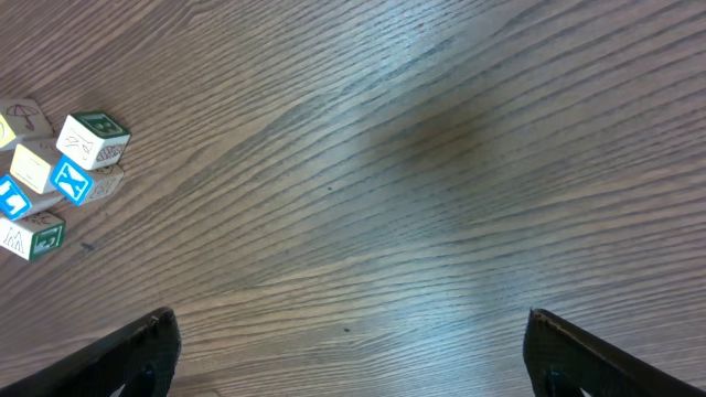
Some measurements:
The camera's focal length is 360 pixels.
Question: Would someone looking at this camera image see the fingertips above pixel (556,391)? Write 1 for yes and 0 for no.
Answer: 1

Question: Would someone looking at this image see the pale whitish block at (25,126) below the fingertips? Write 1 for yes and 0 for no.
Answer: 0

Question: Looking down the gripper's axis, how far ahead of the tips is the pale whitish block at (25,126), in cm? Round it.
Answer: ~20 cm

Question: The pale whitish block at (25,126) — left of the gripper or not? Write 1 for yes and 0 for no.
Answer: 1

